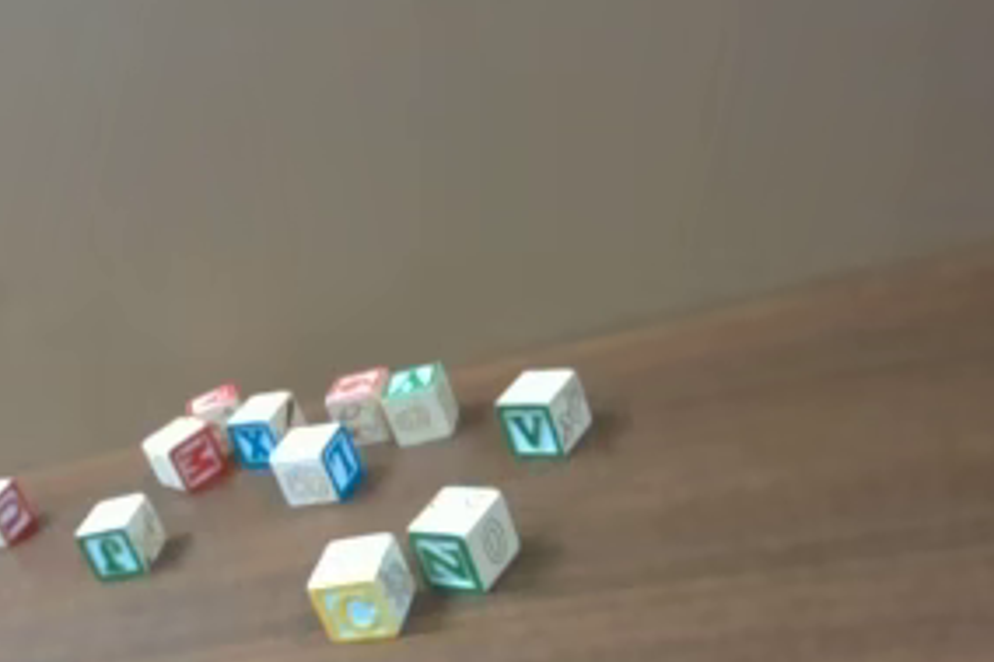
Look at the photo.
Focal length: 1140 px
what is distance of the cube at x=460, y=534 to the camera Approx. 44.1 cm
the cube at x=460, y=534 broader than 2.4 cm Yes
